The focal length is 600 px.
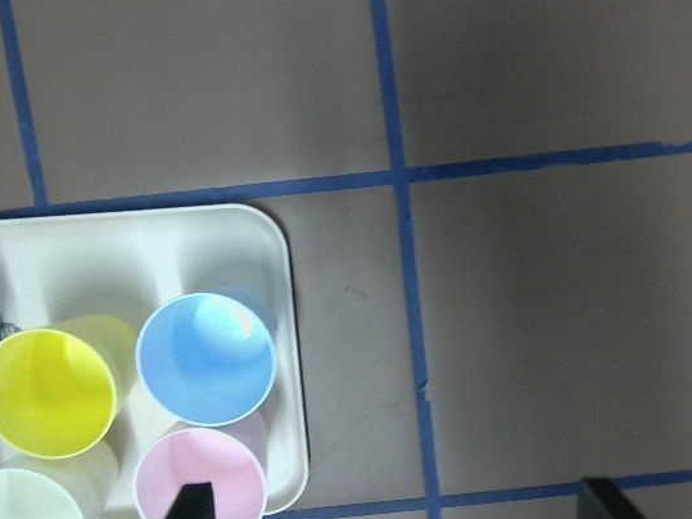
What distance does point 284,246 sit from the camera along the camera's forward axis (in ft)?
1.313

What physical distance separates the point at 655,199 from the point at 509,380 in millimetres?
158

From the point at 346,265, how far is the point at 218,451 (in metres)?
0.145

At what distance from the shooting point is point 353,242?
406 millimetres

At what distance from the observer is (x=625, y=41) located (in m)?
0.391

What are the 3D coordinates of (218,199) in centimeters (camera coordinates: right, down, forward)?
(-8.5, -4.0, 40.0)

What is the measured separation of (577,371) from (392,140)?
20.8 cm

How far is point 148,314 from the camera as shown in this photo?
1.329 ft

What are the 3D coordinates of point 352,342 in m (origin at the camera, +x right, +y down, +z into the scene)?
(0.004, 0.058, 0.415)

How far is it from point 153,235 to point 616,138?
1.035ft

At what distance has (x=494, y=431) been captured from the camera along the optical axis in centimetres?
42.4

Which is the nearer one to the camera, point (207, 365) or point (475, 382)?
point (207, 365)

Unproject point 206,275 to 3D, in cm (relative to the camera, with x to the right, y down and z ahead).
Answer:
(-9.5, 1.1, 40.3)

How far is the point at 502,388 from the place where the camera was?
16.53 inches

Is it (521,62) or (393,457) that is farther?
(393,457)

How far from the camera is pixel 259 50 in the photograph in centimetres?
39.0

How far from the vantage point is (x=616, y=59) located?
1.288 feet

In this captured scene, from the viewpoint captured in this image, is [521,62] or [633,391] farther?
[633,391]

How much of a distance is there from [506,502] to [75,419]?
0.987 feet

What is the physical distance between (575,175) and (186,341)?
27.8 centimetres

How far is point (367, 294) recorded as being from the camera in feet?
1.347
